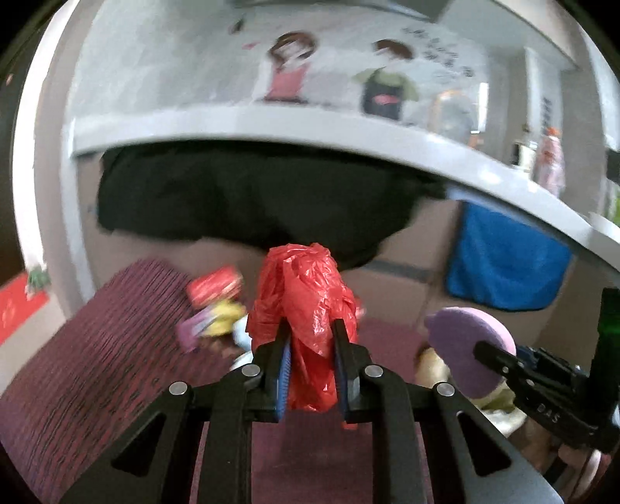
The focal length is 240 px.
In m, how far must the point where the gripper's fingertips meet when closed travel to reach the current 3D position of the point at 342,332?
0.032

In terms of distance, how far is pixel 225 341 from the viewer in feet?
1.063

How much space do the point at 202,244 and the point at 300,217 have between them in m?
0.217

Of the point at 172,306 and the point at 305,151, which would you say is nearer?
the point at 305,151

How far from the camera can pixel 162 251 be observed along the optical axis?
1.438ft

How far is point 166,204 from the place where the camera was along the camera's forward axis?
0.369 meters

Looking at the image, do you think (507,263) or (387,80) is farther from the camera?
(387,80)

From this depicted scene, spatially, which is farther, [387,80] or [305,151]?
[387,80]

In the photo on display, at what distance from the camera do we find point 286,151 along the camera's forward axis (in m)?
0.324

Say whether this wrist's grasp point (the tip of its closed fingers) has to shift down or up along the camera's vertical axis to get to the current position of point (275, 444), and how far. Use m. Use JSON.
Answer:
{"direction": "down", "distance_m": 0.160}

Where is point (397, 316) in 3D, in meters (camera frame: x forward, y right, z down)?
(0.417, 0.163, 0.103)

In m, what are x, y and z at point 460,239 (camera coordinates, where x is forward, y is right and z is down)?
(0.328, 0.241, -0.036)

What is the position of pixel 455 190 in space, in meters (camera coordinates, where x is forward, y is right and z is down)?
(0.313, 0.228, -0.112)

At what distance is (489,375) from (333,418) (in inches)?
7.12

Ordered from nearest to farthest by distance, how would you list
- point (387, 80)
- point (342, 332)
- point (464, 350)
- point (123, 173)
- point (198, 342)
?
1. point (342, 332)
2. point (464, 350)
3. point (198, 342)
4. point (123, 173)
5. point (387, 80)

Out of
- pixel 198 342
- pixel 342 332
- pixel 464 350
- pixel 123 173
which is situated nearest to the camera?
pixel 342 332

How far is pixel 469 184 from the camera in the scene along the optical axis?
0.972 feet

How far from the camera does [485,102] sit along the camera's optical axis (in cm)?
61.2

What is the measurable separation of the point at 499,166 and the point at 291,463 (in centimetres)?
47.6

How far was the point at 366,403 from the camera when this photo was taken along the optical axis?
0.065 m

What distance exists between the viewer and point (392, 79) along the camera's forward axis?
26.28 inches

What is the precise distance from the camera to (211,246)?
0.417 meters

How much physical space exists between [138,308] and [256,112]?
37.1cm

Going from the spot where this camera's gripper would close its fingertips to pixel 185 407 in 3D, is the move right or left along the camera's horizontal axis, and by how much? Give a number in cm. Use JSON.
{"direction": "left", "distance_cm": 3.9}

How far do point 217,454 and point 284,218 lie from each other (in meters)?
0.299

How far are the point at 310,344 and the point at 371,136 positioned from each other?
11.31 inches

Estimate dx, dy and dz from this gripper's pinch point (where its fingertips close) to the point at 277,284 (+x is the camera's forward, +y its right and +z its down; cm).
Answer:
(-0.6, -1.8, -2.3)
